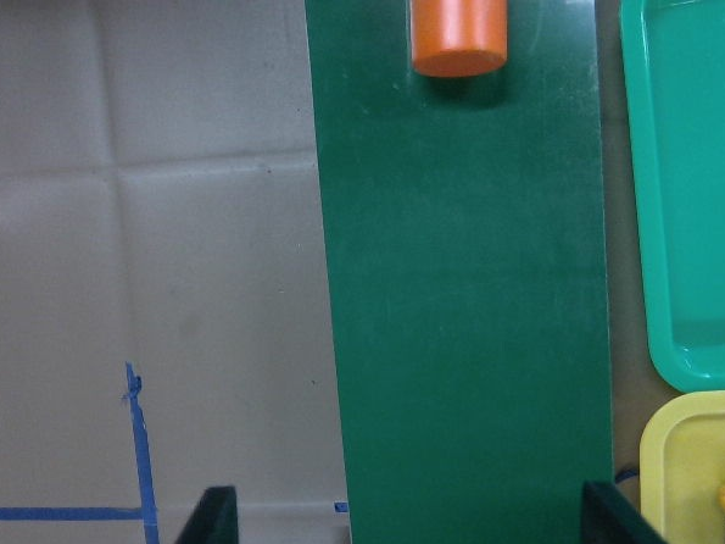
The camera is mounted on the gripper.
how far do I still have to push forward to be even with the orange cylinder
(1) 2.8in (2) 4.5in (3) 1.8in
(2)

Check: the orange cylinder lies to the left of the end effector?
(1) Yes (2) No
(2)

